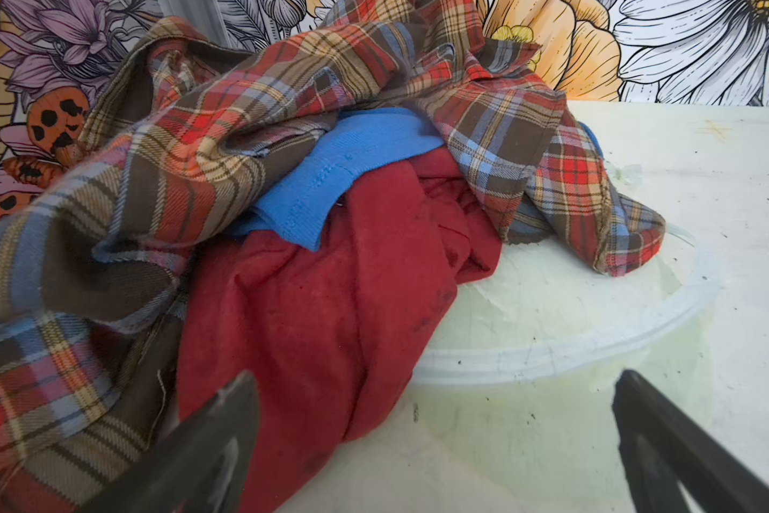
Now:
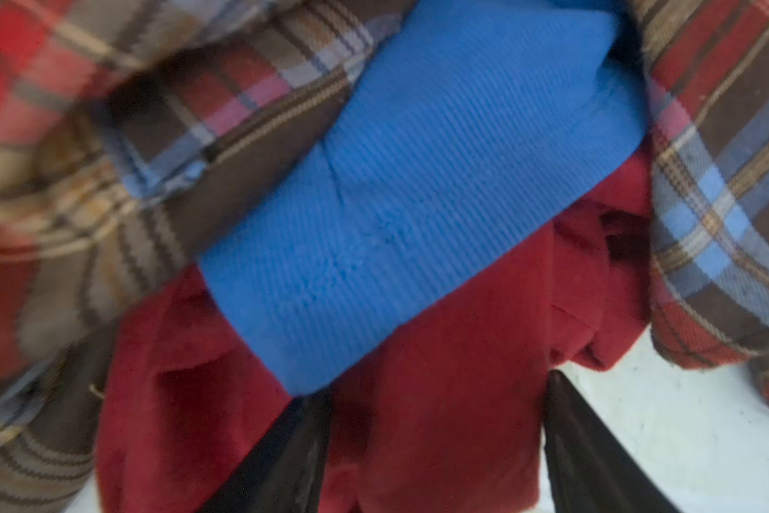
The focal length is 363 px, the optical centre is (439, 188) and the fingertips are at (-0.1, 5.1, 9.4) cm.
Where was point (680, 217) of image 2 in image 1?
[465, 157]
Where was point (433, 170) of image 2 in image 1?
[351, 146]
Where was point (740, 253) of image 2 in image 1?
[496, 163]
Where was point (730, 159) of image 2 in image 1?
[475, 137]
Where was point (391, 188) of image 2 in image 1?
[337, 152]
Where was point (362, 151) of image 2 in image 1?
[324, 150]
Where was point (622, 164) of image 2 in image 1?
[436, 149]
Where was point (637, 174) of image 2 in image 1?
[445, 153]
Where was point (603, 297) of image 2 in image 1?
[467, 227]
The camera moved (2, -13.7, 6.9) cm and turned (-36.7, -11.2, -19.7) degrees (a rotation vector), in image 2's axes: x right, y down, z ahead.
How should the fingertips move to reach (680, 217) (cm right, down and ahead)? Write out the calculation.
In image 1: (465, 157)
Lens distortion: small
Without the rotation = (465, 157) rotated by (36.7, 11.2, 19.7) degrees = (624, -104)
Parallax in y = -104 - 217 = -321 px
Pixels from centre = -104 - 188 = -292 px
Depth = (focal length × move down - pixels from centre × move ahead) / parallax = (363 × (-13.7) - (-292) × 6.9) / (-321) = (-4973.1 - (-2014.8)) / (-321) = -2958.3 / (-321) = 9.2 cm
Right of the camera = (x - centre x) × depth / focal length = (680 - 439) × 9.2 / 363 = 6.1 cm
Down from the camera = (y - centre y) × depth / focal length = (217 - 188) × 9.2 / 363 = 0.7 cm
From the fingertips = (right, down, depth) - fingertips = (6.1, 0.7, 9.2) - (-0.1, 5.1, 9.4) = (6.2, -4.4, -0.2) cm
Between the fingers? no
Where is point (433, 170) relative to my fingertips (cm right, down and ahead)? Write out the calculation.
In image 1: (351, 146)
Lens distortion: small
Without the rotation = (351, 146) rotated by (36.7, 11.2, 19.7) degrees = (482, -172)
Parallax in y = -172 - 170 = -342 px
Pixels from centre = -172 - 188 = -360 px
Depth = (focal length × move down - pixels from centre × move ahead) / parallax = (363 × (-13.7) - (-360) × 6.9) / (-342) = (-4973.1 - (-2484)) / (-342) = -2489.1 / (-342) = 7.3 cm
Right of the camera = (x - centre x) × depth / focal length = (433 - 439) × 7.3 / 363 = -0.1 cm
Down from the camera = (y - centre y) × depth / focal length = (170 - 188) × 7.3 / 363 = -0.4 cm
From the fingertips = (right, down, depth) - fingertips = (-0.1, -0.4, 7.3) - (-0.1, 5.1, 9.4) = (0.0, -5.5, -2.1) cm
Between the fingers? no
